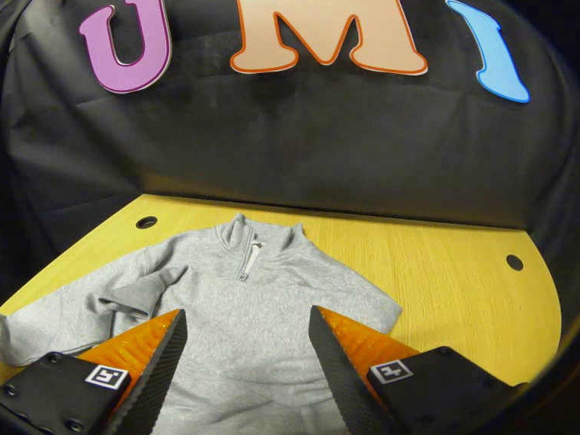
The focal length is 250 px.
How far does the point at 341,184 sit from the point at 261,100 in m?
0.25

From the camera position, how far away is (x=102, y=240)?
1.493 ft

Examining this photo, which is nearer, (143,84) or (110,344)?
(110,344)

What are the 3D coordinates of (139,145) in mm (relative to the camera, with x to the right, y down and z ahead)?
(-356, -199, 488)

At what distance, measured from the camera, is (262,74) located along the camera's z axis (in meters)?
0.38

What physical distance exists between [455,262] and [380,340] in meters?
0.41

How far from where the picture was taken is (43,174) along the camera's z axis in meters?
0.45

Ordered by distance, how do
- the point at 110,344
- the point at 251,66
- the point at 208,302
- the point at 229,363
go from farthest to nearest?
1. the point at 251,66
2. the point at 208,302
3. the point at 229,363
4. the point at 110,344

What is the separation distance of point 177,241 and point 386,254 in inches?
15.81

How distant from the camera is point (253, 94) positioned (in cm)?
40.7

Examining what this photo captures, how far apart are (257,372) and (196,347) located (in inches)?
3.52

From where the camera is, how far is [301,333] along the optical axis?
27.4cm

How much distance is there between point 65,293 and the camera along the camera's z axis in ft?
0.92

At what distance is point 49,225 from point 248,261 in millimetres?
771

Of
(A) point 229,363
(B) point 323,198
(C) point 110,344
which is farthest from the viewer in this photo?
(B) point 323,198

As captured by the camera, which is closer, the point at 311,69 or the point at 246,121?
the point at 311,69

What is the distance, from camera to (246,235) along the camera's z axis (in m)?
0.46

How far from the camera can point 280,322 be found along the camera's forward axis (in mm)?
292

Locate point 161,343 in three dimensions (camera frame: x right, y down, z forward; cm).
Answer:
(-5.8, 7.0, 9.1)

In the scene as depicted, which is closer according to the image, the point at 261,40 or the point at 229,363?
the point at 229,363

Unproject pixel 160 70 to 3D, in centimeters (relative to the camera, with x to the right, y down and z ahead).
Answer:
(-24.6, -34.3, 36.0)

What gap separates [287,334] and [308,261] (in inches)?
5.76

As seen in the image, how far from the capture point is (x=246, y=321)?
0.974 feet
